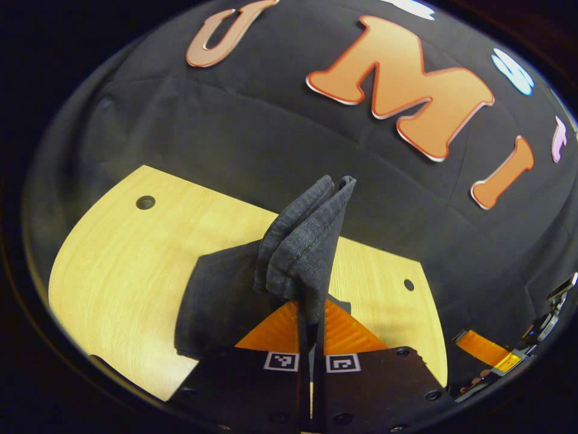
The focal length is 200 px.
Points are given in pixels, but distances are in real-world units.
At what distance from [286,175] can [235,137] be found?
171mm

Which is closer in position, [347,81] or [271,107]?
[347,81]

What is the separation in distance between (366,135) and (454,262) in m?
0.523

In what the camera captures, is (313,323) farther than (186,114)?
No

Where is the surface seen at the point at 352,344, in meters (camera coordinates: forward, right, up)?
(0.072, 0.029, -0.072)

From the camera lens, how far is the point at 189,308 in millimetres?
279

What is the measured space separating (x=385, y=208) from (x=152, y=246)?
57.4 cm

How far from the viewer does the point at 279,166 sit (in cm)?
44.9

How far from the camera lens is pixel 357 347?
6.9 cm

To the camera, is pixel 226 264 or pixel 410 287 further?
pixel 410 287

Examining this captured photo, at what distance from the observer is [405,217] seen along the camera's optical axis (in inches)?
17.91

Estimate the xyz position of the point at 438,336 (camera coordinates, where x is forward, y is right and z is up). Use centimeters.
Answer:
(37.1, 47.9, -45.9)

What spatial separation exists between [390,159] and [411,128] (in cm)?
9.5

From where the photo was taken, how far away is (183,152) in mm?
512

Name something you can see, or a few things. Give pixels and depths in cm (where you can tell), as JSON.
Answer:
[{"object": "dark jeans", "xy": [304, 247], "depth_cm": 11.6}, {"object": "wooden tabletop", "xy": [120, 265]}]

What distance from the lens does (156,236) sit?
36.5cm

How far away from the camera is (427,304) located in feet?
1.611

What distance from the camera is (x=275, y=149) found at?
0.421 m
